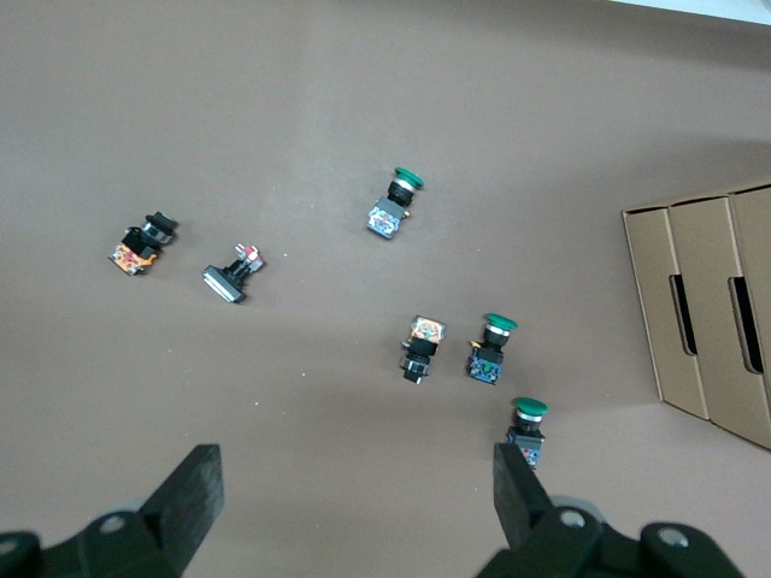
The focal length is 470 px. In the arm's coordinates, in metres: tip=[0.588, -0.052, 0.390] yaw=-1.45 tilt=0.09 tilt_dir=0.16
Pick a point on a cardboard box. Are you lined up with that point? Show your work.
Cardboard box: at (711, 240)
Going straight down, the gripper lands at: (377, 330)
Gap right in the picture ≈ 0.310 m
Gap up in the picture ≈ 0.095 m
Picture right, in the arm's axes = (cos(yaw), sin(yaw)) = (cos(-1.45), sin(-1.45)) = (0.121, -0.993)
Picture up, in the arm's axes = (-sin(yaw), cos(yaw)) = (0.993, 0.121)
Move = gap right × picture right + gap up × picture up = 0.310 × (0.121, -0.993) + 0.095 × (0.993, 0.121) = (0.132, -0.296) m
Target = tip + move = (0.588, -0.052) + (0.132, -0.296) = (0.720, -0.348) m
Length of the move = √(0.132² + (-0.296)²) = 0.324 m
Lined up (within 0.02 m)? 0.324 ≥ 0.02, so no
